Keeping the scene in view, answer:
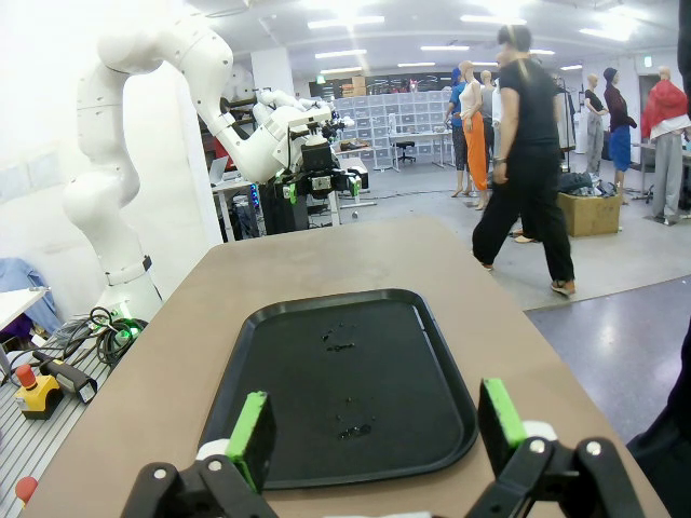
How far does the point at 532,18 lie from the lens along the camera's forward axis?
4.24 meters

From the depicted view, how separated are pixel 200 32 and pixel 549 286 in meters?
2.50

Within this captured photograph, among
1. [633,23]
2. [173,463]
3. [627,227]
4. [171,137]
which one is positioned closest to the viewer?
[173,463]

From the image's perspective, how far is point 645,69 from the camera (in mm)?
4507

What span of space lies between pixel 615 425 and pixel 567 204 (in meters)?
2.48

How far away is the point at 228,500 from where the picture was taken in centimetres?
8.0

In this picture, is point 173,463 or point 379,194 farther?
point 379,194

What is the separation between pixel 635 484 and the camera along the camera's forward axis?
20.8 cm

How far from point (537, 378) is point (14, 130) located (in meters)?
2.67

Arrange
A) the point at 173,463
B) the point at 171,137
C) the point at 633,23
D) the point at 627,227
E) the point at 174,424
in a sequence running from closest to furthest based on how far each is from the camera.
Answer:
the point at 173,463
the point at 174,424
the point at 171,137
the point at 627,227
the point at 633,23

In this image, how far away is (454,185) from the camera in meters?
5.30

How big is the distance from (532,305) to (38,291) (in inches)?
96.63

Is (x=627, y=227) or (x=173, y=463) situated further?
(x=627, y=227)

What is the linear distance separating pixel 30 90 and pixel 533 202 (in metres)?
3.03

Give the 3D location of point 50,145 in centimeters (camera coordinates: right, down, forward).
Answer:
(-163.5, -71.8, 172.9)

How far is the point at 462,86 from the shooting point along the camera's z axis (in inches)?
173.83

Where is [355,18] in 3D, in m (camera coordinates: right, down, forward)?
(0.234, -3.379, 4.519)

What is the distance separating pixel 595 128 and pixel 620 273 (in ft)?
11.03

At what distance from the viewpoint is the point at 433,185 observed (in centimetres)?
535.7

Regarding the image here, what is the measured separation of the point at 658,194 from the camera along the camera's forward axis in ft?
10.07

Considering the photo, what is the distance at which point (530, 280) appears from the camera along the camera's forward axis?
2522 millimetres

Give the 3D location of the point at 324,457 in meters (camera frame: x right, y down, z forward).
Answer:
(-0.012, 0.160, 0.315)

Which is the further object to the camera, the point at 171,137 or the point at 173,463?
the point at 171,137
